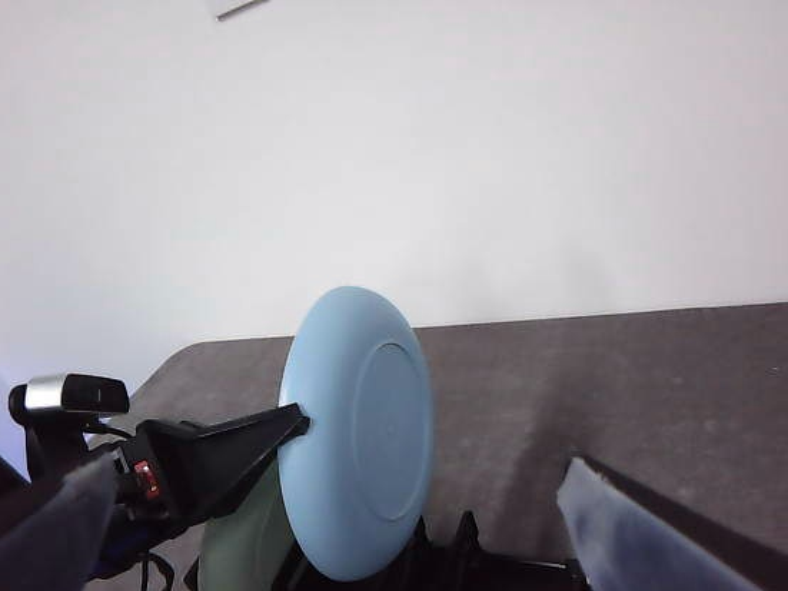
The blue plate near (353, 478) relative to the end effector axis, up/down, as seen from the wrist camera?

5.5 inches down in the tool frame.

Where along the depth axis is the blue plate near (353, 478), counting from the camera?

Its depth is about 14.9 inches.

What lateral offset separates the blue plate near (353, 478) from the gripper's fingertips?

Close to 0.3 inches to the right.

